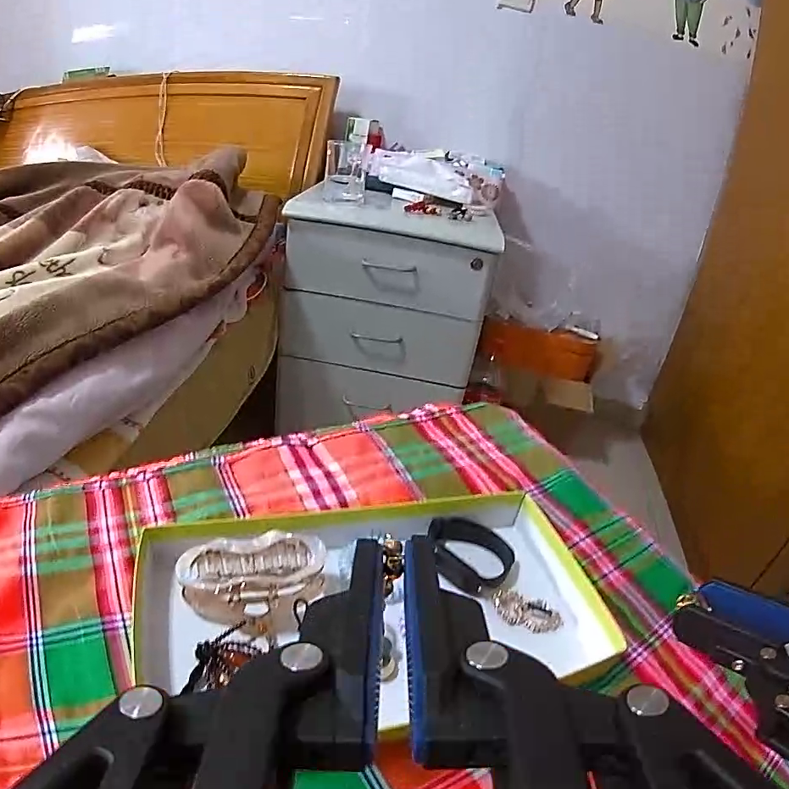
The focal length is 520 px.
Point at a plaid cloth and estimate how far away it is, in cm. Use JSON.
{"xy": [9, 605], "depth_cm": 25.3}
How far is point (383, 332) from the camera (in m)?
0.99
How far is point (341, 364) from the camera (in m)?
1.03
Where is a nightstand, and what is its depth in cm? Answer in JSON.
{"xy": [386, 291], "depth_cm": 94.5}
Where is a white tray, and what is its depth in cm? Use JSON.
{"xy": [589, 640], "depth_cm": 30.7}
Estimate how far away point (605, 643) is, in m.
0.29
